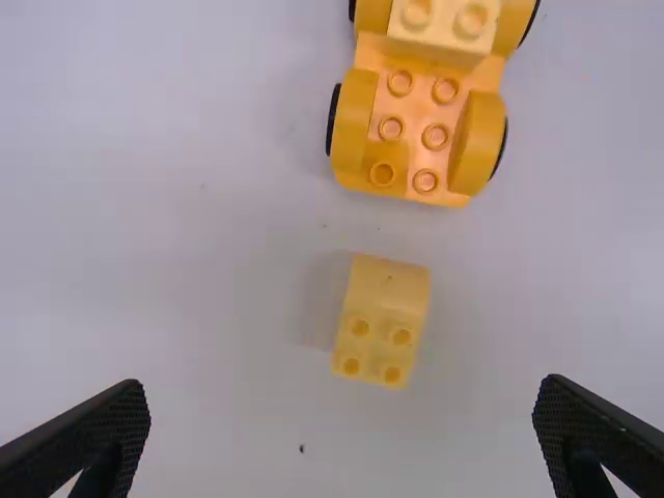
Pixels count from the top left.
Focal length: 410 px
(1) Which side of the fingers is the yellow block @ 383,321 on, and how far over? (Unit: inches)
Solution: right 0.6
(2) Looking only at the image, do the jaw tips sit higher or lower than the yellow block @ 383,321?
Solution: lower
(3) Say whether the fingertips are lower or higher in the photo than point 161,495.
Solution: higher
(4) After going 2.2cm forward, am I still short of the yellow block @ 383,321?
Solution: yes
